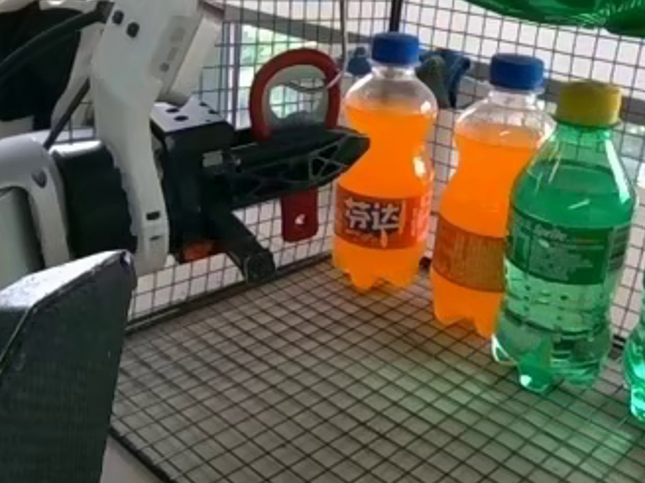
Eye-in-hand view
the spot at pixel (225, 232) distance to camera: 12.3 in.
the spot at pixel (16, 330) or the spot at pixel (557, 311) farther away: The spot at pixel (557, 311).
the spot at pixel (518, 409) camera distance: 15.0 in.
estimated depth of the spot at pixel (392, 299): 18.7 in.
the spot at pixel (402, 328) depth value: 17.5 in.
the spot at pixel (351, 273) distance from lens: 19.2 in.
